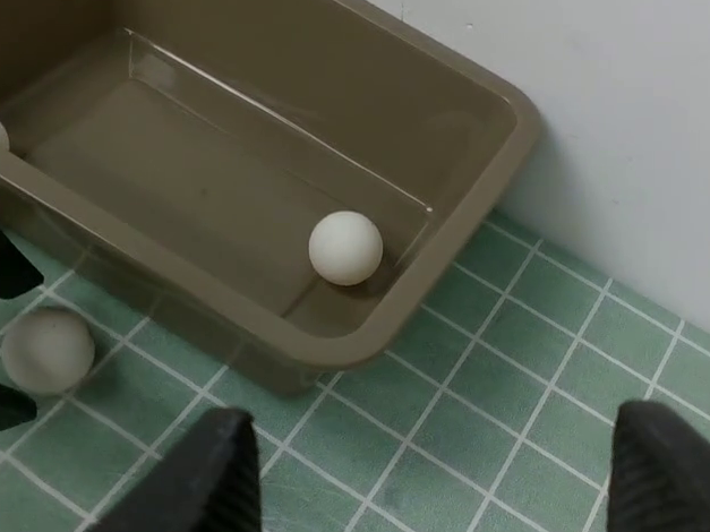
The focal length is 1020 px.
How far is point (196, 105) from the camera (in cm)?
62.9
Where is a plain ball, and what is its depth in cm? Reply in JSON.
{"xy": [343, 245], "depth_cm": 54.1}
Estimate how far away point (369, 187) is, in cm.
62.0
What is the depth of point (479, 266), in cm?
61.0
